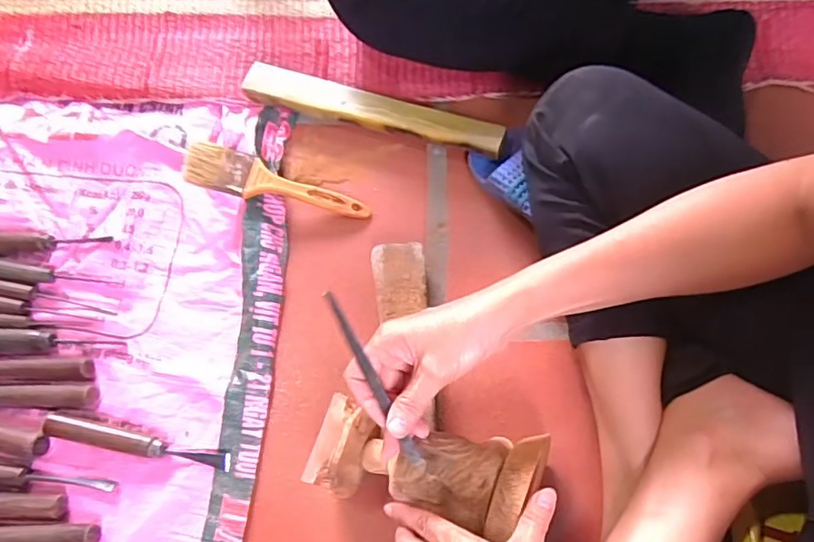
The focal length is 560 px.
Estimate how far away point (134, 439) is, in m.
0.490
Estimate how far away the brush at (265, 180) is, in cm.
56.5
